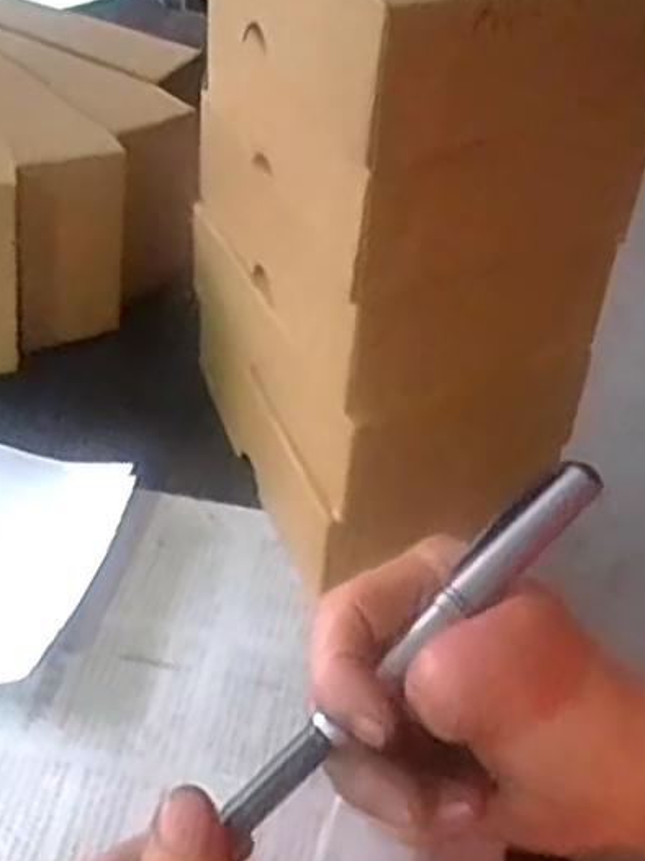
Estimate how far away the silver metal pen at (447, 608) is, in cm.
29.8
